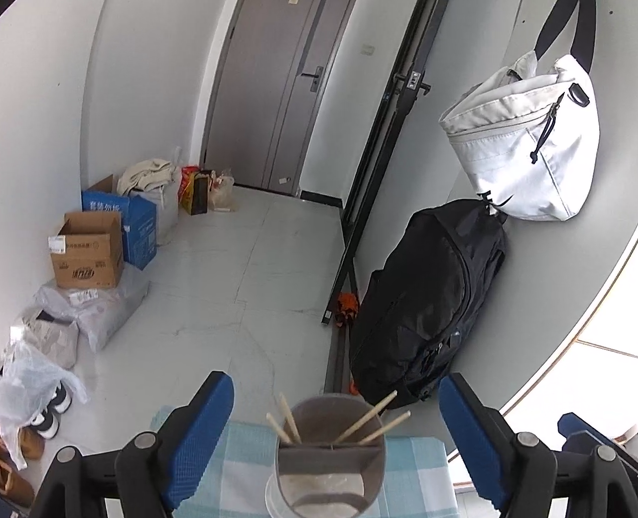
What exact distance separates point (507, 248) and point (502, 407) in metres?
0.280

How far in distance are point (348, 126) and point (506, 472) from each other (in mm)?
2423

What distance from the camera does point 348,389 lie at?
3.133 feet

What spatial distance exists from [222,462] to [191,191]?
1703mm

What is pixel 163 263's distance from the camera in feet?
4.318

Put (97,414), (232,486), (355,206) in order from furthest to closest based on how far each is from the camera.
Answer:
(355,206) > (97,414) > (232,486)

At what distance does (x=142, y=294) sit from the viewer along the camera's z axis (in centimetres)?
106.7

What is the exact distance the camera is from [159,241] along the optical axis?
55.53 inches

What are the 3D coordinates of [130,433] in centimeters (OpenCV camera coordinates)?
(-54.1, 46.4, 63.7)

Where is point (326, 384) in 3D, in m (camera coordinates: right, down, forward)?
(0.023, 0.425, 0.984)

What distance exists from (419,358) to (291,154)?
7.019 feet

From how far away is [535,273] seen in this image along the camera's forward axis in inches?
15.67

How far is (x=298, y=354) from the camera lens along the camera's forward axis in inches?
42.61

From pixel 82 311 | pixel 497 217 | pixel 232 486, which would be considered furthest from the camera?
pixel 82 311

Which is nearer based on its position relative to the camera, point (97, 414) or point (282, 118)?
point (97, 414)

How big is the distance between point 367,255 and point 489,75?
945 mm

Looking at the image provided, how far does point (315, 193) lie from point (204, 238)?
1169mm

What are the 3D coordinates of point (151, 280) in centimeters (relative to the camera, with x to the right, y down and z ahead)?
(-73.3, 7.5, 119.7)

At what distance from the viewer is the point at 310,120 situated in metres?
2.204

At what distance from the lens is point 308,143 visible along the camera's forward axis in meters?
2.304

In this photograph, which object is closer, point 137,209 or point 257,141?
point 137,209

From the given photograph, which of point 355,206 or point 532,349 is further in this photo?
point 355,206

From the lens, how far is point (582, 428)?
12.3 centimetres
